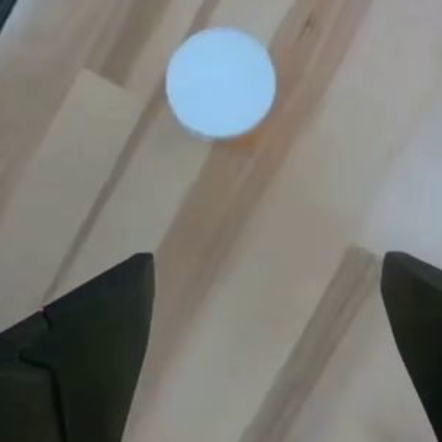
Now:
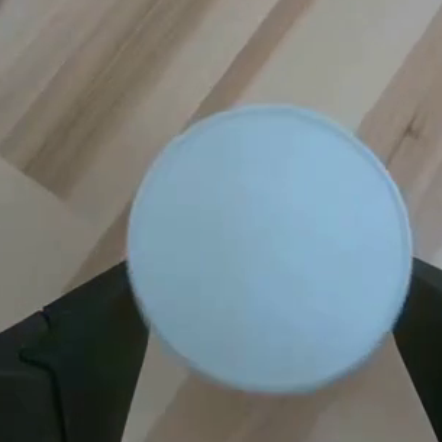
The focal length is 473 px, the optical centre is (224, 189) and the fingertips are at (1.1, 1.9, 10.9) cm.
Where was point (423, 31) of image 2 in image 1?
out of view
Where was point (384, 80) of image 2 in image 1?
out of view
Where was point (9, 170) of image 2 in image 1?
[91, 76]
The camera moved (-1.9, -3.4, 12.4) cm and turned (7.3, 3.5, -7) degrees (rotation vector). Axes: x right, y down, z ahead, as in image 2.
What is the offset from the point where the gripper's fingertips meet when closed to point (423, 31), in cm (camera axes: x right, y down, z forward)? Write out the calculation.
In image 1: out of view, so can't triangulate
Depth ≈ 15.2 cm
Right of the camera = (x - centre x) * depth / focal length = (423 - 224) * 15.2 / 473 = 6.4 cm
Down from the camera = (y - centre y) * depth / focal length = (31 - 189) * 15.2 / 473 = -5.1 cm
Offset = (right, down, depth) - fingertips = (6.4, -5.1, 15.2) - (1.1, 1.9, 10.9) = (5.3, -7.0, 4.3) cm
Between the fingers? no
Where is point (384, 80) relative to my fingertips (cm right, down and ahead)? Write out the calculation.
In image 1: out of view, so can't triangulate
Depth ≈ 15.0 cm
Right of the camera = (x - centre x) * depth / focal length = (384 - 224) * 15.0 / 473 = 5.1 cm
Down from the camera = (y - centre y) * depth / focal length = (80 - 189) * 15.0 / 473 = -3.5 cm
Offset = (right, down, depth) - fingertips = (5.1, -3.5, 15.0) - (1.1, 1.9, 10.9) = (4.0, -5.4, 4.1) cm
Between the fingers? no
